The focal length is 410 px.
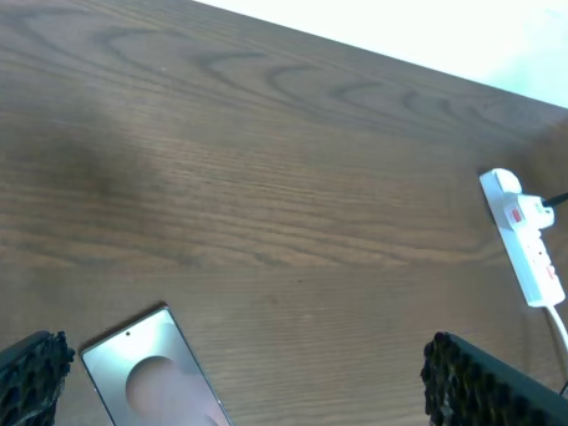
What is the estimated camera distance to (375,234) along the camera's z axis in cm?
49.9

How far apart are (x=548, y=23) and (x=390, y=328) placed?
573mm

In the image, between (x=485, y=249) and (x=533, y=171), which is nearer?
(x=485, y=249)

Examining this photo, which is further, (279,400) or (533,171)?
(533,171)

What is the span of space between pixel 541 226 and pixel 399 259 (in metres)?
0.24

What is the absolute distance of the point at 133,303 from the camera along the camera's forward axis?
329 millimetres

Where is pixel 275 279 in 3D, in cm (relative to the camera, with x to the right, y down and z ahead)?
(-0.9, 6.6, 40.6)

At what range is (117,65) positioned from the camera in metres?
0.41

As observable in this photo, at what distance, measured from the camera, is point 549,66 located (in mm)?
789

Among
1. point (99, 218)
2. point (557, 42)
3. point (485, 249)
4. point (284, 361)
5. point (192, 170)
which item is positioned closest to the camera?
point (99, 218)

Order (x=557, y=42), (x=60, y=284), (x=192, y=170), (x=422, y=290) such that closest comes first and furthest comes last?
1. (x=60, y=284)
2. (x=192, y=170)
3. (x=422, y=290)
4. (x=557, y=42)

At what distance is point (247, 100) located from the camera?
1.585 ft

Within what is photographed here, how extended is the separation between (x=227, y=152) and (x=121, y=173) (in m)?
0.12

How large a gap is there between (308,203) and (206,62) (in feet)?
0.68

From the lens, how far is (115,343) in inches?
11.82

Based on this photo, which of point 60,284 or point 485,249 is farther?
point 485,249

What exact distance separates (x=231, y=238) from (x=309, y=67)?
0.969ft

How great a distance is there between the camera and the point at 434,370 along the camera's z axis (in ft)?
0.34

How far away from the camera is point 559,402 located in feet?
0.23

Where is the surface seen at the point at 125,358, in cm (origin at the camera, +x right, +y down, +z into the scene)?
(-12.2, 11.2, 30.0)

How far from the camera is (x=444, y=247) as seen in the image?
0.55 m

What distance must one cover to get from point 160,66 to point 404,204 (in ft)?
1.14

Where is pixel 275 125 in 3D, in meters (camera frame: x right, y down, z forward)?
(-0.011, -0.106, 0.490)
